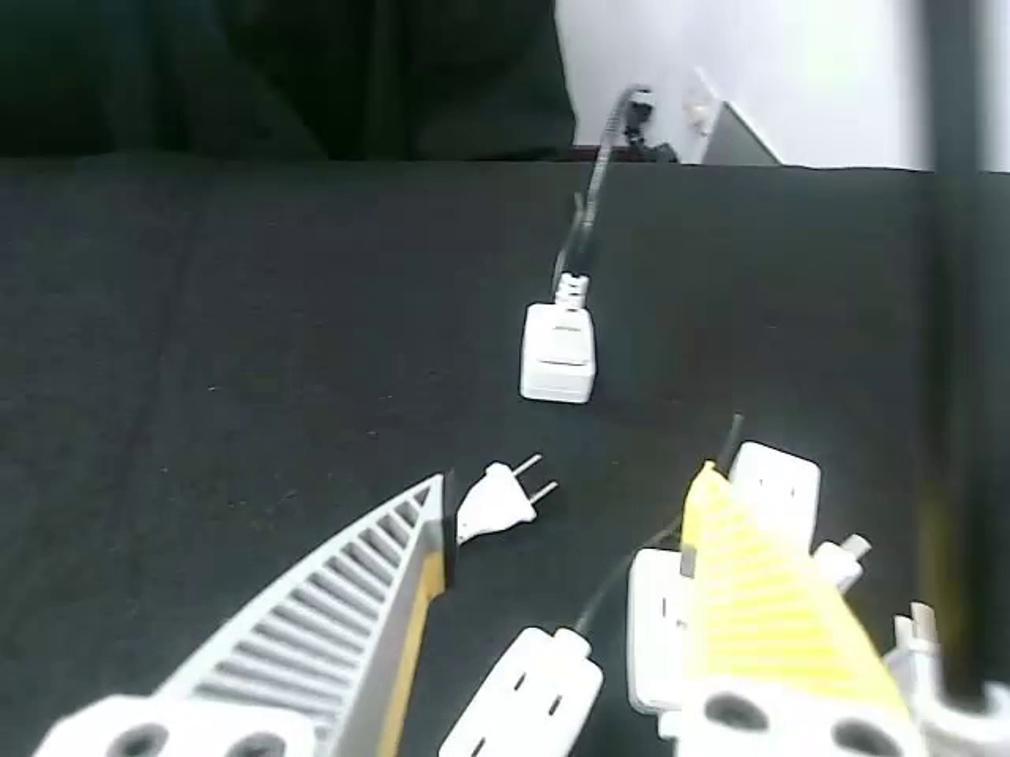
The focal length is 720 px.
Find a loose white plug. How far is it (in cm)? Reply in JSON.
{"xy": [496, 499], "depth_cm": 26.2}
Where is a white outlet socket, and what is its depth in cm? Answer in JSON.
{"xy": [529, 712], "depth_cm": 20.6}
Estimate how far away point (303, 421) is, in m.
0.295
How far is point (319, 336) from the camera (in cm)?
33.0
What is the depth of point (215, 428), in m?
0.288
